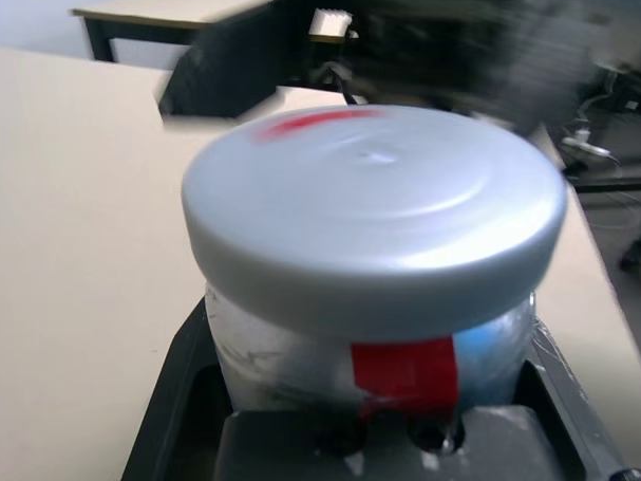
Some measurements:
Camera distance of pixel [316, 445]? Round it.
6 centimeters

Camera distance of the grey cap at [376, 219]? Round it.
6 centimeters

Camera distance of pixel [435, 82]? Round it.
16 centimeters

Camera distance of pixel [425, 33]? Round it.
15 centimeters

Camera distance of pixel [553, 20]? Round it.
14 centimeters

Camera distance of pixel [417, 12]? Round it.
15 centimeters

